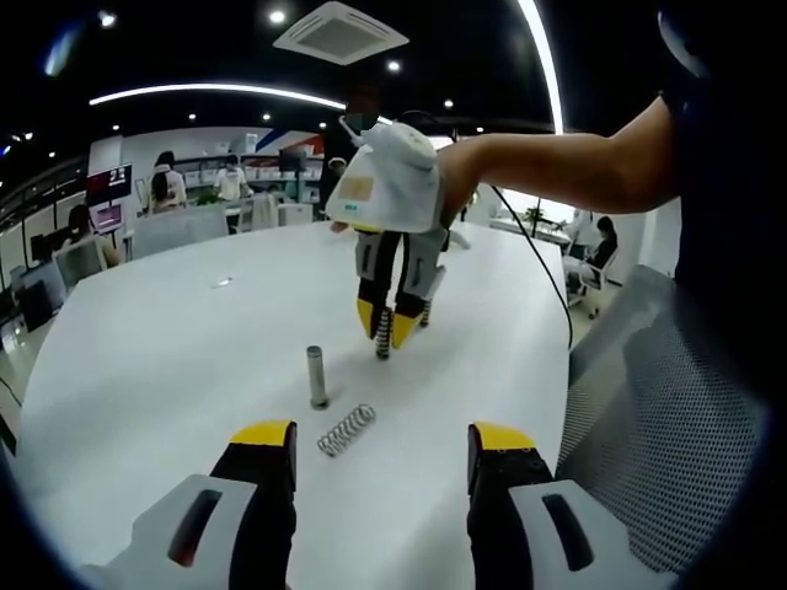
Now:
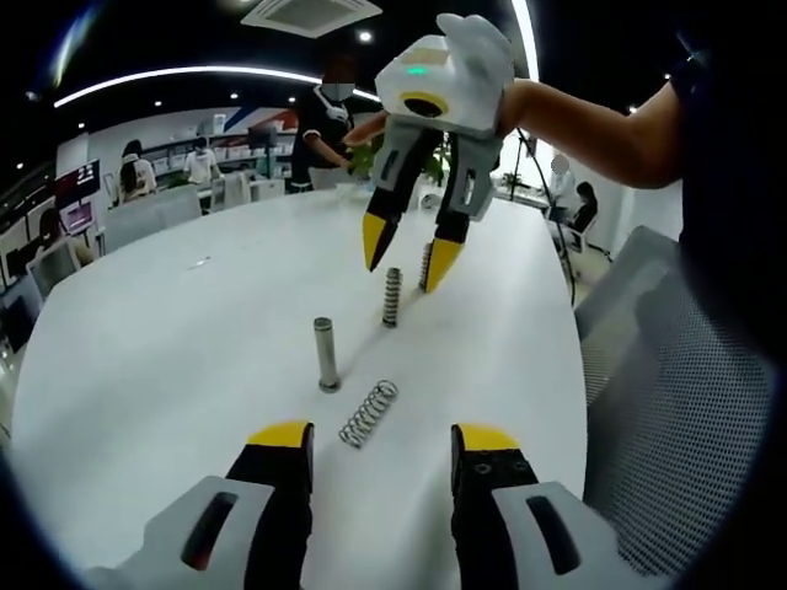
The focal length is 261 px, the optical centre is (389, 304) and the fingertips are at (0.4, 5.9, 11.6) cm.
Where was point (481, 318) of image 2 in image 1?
[470, 355]
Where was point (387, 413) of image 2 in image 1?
[365, 431]
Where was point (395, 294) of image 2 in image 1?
[387, 331]
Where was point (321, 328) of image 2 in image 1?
[313, 355]
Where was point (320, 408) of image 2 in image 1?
[308, 421]
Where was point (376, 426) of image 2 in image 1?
[352, 440]
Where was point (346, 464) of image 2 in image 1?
[323, 470]
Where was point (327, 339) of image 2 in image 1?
[317, 365]
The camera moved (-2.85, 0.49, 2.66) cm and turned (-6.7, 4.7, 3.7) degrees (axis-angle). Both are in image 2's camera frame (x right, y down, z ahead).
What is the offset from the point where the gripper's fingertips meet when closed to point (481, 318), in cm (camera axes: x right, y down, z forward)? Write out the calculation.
In image 1: (470, 355)
Lens distortion: small
Corrected for the turn = (470, 355) rotated by (6.7, -4.7, -3.7) degrees = (448, 319)
Shift in x = 448 - 481 = -33 px
Pixels from centre = 448 - 389 = 59 px
Depth = (focal length · move right - pixels from centre · move ahead) / shift = (261 · (-2.85) - 59 · 2.66) / (-33) = (-743.85 - 156.94) / (-33) = -900.79 / (-33) = 27.3 cm
Right of the camera ≈ 10.1 cm
Down from the camera ≈ 1.5 cm
Offset = (right, down, depth) - fingertips = (10.1, 1.5, 27.3) - (0.4, 5.9, 11.6) = (9.7, -4.4, 15.7) cm
Would closing now pinch that exact spot? no
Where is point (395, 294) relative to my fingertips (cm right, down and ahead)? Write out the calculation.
In image 1: (387, 331)
Lens distortion: small
Corrected for the turn = (387, 331) rotated by (6.7, -4.7, -3.7) degrees = (366, 301)
Shift in x = 366 - 395 = -29 px
Pixels from centre = 366 - 389 = -23 px
Depth = (focal length · move right - pixels from centre · move ahead) / shift = (261 · (-2.85) - (-23) · 2.66) / (-29) = (-743.85 - (-61.18)) / (-29) = -682.67 / (-29) = 23.5 cm
Right of the camera = (x - centre x) · depth / focal length = (395 - 389) · 23.5 / 261 = 0.5 cm
Down from the camera = (y - centre y) · depth / focal length = (294 - 304) · 23.5 / 261 = -0.9 cm
Offset = (right, down, depth) - fingertips = (0.5, -0.9, 23.5) - (0.4, 5.9, 11.6) = (0.1, -6.8, 11.9) cm
Would closing now pinch that exact spot? no
